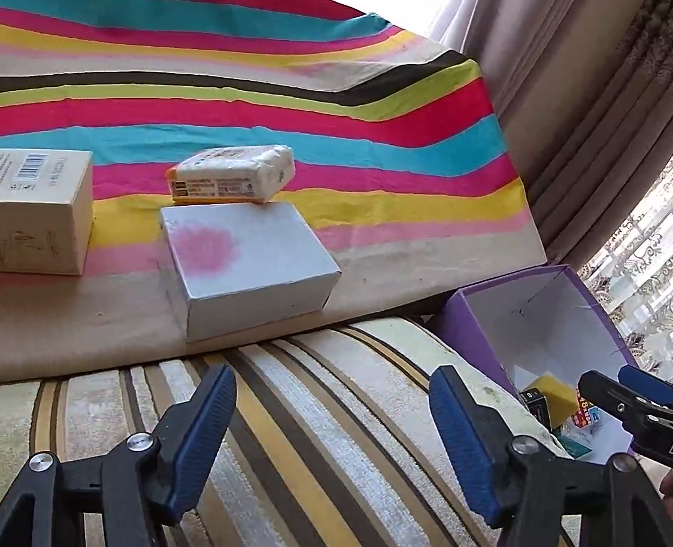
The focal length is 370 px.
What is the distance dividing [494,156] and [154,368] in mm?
521

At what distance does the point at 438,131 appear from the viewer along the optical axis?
525 mm

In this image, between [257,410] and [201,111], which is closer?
[257,410]

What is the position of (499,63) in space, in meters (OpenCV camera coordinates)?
(0.278, -0.358, 0.512)

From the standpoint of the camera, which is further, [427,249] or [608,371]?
[608,371]

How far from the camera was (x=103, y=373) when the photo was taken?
152 millimetres

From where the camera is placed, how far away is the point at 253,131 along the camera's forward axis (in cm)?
35.2

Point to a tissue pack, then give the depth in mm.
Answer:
[230,176], 214 mm

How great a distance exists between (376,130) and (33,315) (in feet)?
1.551

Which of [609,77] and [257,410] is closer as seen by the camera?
[257,410]

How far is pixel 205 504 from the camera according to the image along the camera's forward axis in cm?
9.7

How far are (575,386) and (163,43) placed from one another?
32.53 inches

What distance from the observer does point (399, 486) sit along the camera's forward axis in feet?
0.398

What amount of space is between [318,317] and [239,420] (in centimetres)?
10.1

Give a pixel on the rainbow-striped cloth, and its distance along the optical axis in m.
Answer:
(158, 56), 0.413 m

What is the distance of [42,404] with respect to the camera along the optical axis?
115 millimetres

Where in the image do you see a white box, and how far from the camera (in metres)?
[248,266], 0.184 metres

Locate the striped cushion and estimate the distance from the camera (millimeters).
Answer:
(278,457), 122 millimeters

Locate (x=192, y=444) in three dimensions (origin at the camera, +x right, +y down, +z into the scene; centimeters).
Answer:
(-3.4, 4.1, 7.7)

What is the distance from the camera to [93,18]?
0.378 metres

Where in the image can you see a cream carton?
(14,212)

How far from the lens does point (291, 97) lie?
46.4cm
